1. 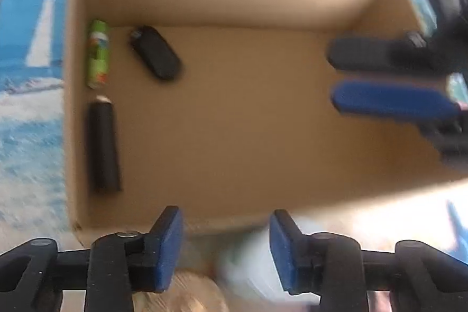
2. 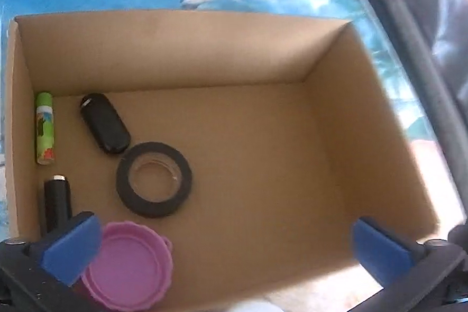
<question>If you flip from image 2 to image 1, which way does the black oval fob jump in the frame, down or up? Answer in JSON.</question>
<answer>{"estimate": "up"}</answer>
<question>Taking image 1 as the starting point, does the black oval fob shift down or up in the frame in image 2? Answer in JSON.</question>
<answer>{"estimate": "down"}</answer>
